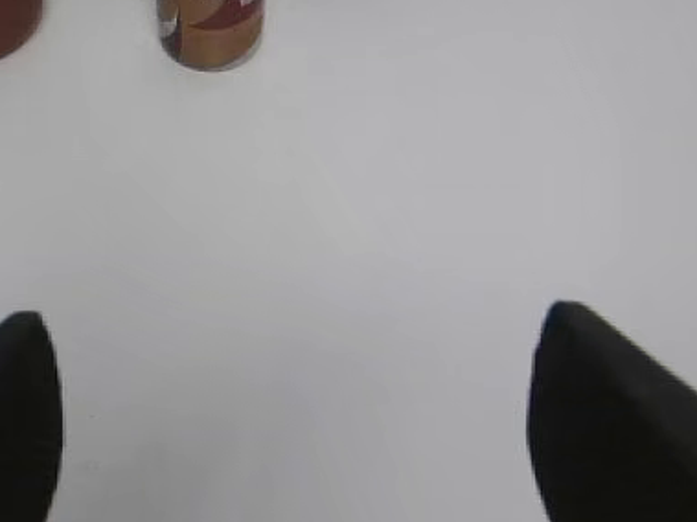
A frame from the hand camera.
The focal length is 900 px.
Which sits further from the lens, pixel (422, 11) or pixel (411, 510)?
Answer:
Probably pixel (422, 11).
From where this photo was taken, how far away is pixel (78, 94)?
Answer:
Close to 44.2 cm.
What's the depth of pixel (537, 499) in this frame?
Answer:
About 35.7 cm from the camera.
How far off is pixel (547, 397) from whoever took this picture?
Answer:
It's about 11.7 cm away.
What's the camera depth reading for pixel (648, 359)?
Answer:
Roughly 10.6 cm from the viewpoint.
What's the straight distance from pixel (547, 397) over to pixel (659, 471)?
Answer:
That's roughly 2.9 cm.
